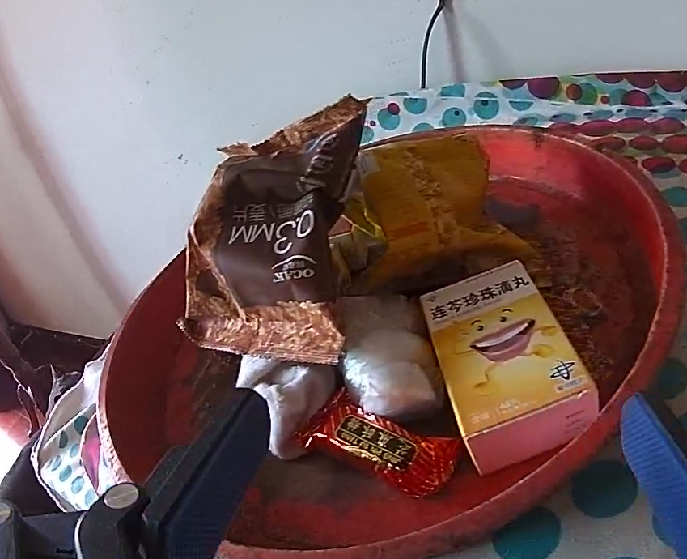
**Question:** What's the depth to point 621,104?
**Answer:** 37.9 centimetres

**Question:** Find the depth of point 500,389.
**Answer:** 17.2 centimetres

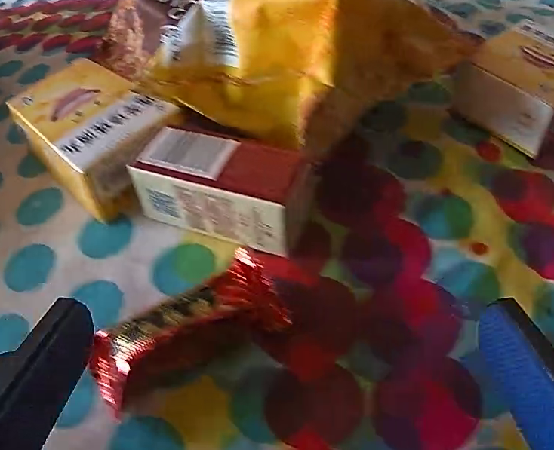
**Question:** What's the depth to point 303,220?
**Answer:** 17.4 centimetres

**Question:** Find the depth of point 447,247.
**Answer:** 16.6 centimetres

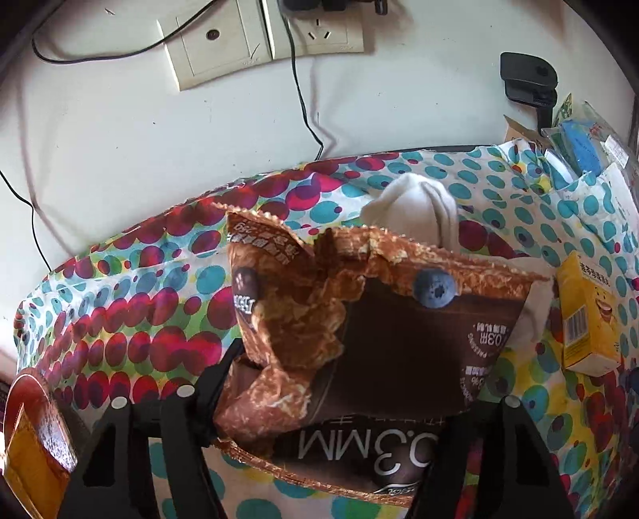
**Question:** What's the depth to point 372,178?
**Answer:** 21.5 centimetres

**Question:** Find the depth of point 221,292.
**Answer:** 16.2 centimetres

